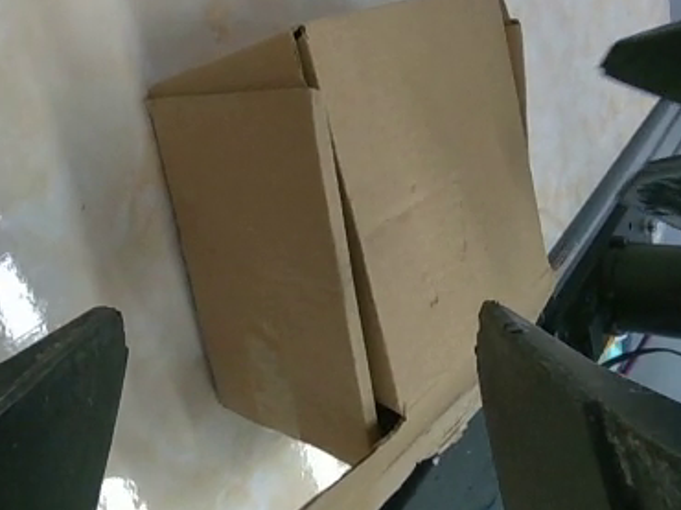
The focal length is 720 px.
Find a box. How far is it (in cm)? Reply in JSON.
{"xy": [346, 155], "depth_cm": 17.2}
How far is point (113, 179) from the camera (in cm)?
19.5
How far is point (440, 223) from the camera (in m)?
0.198
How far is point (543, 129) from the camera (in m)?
0.420
